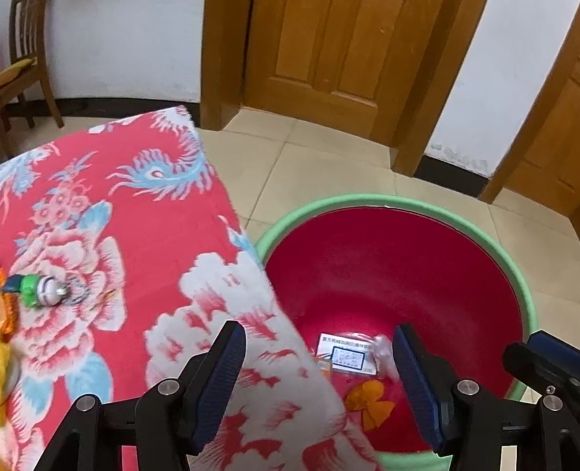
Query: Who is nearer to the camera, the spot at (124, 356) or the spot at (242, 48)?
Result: spot at (124, 356)
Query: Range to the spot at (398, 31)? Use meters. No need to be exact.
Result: 1.00
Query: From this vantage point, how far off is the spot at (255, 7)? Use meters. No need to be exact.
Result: 1.08
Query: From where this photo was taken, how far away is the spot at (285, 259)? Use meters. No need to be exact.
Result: 0.27
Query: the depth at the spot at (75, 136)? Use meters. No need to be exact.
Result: 0.27
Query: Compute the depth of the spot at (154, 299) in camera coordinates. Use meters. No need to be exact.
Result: 0.17
